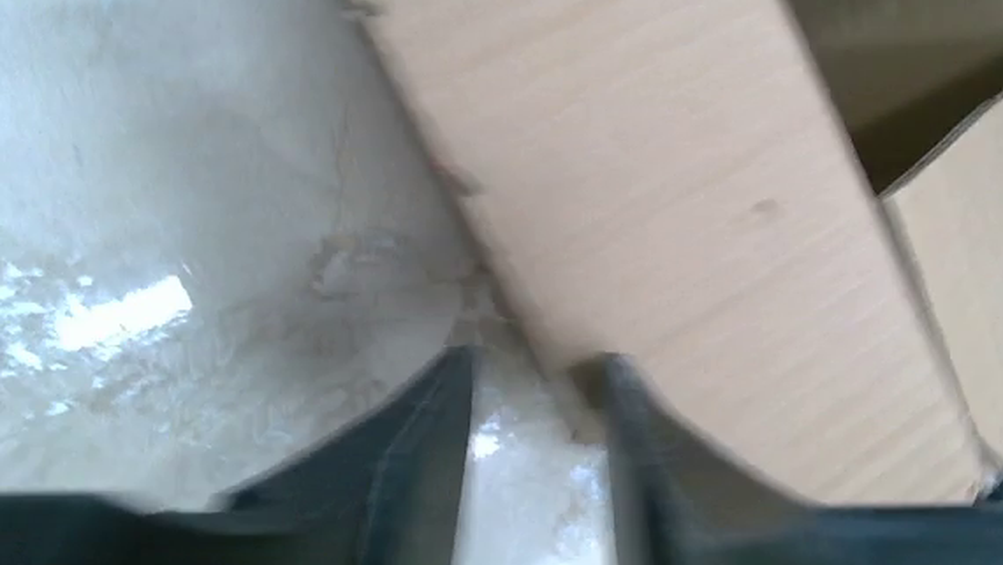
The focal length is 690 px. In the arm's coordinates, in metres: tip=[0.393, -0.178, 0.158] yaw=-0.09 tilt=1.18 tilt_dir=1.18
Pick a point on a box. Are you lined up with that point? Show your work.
Box: at (776, 168)
Spot straight below the gripper: (536, 365)
Gap right in the image ~ 0.043 m
Gap up in the image ~ 0.044 m
Image right, in the arm's axes = (cos(yaw), sin(yaw)) = (cos(-0.09), sin(-0.09)) = (0.996, -0.090)
Image up, in the arm's axes = (-sin(yaw), cos(yaw)) = (0.090, 0.996)
Move = gap right * image right + gap up * image up = 0.043 * (0.996, -0.090) + 0.044 * (0.090, 0.996) = (0.047, 0.040) m
Goal = tip + move = (0.393, -0.178) + (0.047, 0.040) = (0.440, -0.138) m
Length of the move = sqrt(0.047**2 + 0.040**2) = 0.062 m
Lined up (within 0.02 m)? 0.062 >= 0.02, so no
